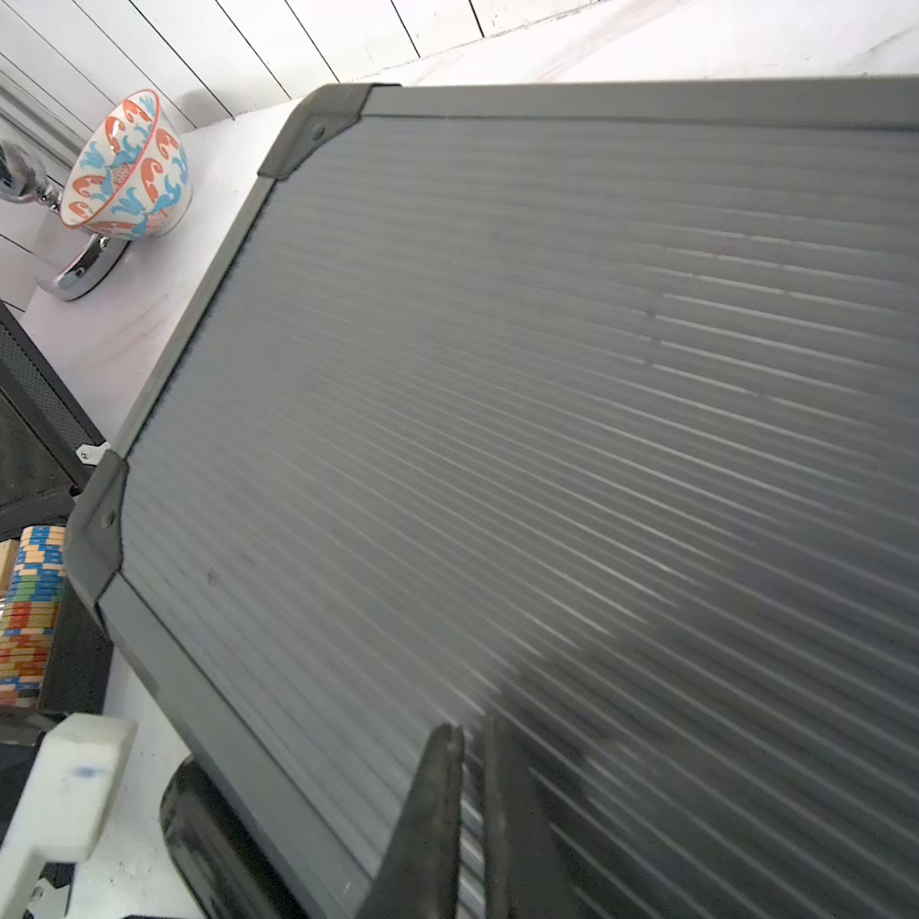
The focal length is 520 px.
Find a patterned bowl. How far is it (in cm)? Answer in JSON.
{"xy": [128, 193], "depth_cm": 41.2}
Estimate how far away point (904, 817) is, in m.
0.078
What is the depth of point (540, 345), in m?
0.126
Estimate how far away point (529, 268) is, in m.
0.135
